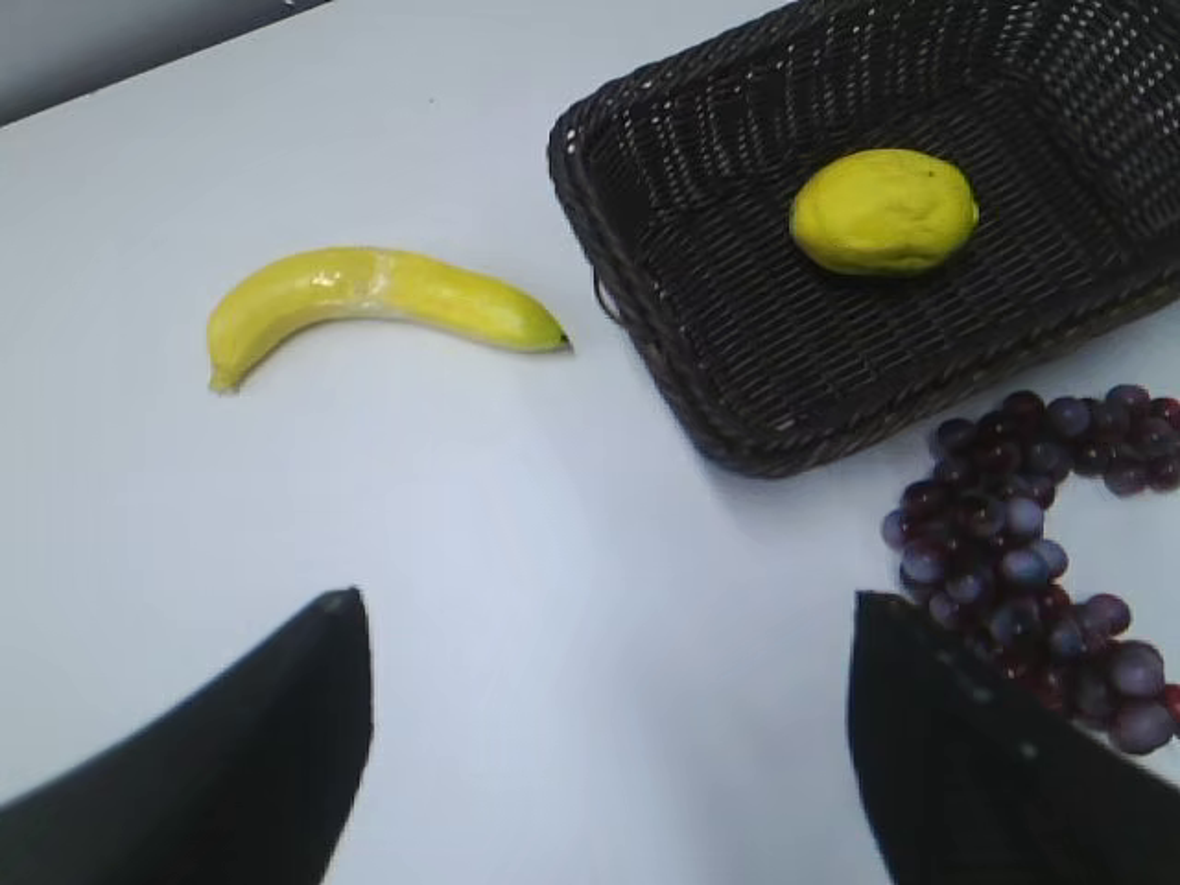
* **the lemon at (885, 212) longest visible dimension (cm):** 9
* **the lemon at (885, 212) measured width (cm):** 6
